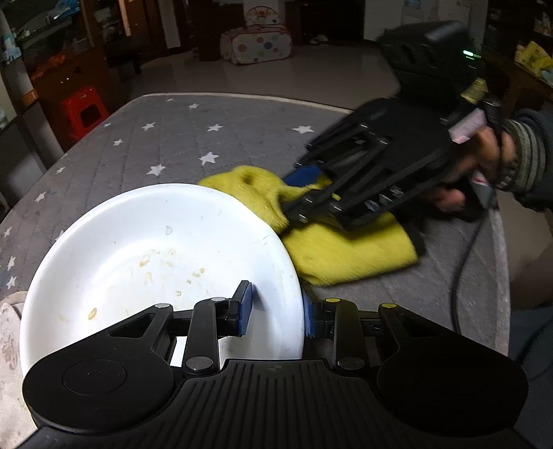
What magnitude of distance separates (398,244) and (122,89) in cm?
385.8

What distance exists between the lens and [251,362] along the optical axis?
63 millimetres

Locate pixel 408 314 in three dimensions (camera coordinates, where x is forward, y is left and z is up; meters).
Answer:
(0.083, -0.050, -0.033)

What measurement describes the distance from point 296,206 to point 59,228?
29.9 centimetres

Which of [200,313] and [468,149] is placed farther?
[468,149]

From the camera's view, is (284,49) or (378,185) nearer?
(378,185)

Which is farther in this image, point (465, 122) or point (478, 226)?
point (478, 226)

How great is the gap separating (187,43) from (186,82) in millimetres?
1953

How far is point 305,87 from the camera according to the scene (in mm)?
2122

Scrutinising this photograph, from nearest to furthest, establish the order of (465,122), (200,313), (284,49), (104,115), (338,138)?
(200,313) → (465,122) → (338,138) → (104,115) → (284,49)

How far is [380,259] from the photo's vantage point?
0.531 ft

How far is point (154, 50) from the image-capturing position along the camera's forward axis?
3.548 meters

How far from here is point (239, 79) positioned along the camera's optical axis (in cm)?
237.2

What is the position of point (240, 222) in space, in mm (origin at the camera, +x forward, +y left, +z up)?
(160, 22, 3)

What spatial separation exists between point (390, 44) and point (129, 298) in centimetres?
26.7

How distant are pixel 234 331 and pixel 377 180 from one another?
10.8 centimetres

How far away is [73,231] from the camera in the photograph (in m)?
0.160

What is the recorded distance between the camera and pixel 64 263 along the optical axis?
153 mm

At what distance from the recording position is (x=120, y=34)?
289.9 cm

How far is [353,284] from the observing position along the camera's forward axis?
185mm

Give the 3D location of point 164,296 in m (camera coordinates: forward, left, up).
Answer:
(0.166, 0.078, -0.050)

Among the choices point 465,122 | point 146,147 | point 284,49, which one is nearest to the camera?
point 465,122

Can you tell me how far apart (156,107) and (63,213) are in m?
0.284
